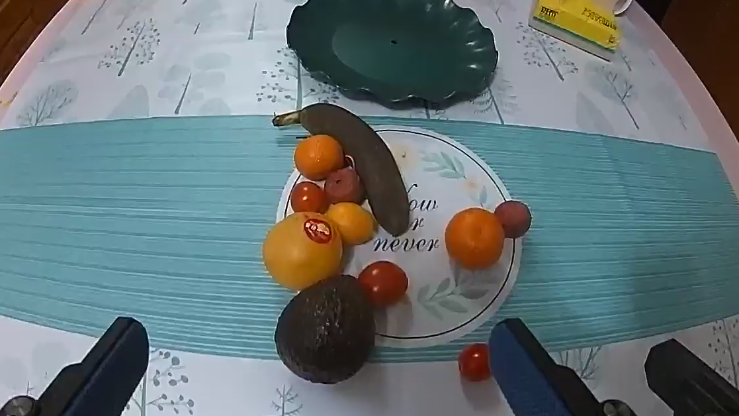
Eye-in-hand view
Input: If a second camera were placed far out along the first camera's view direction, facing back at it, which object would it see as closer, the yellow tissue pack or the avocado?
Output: The yellow tissue pack.
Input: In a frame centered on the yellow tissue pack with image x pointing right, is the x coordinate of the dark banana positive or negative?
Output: Negative.
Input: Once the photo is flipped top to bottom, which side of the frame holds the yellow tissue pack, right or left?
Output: Right.
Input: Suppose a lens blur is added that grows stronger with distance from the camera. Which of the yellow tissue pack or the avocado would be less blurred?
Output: The avocado.
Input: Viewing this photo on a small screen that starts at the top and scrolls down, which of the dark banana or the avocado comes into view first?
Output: The dark banana.
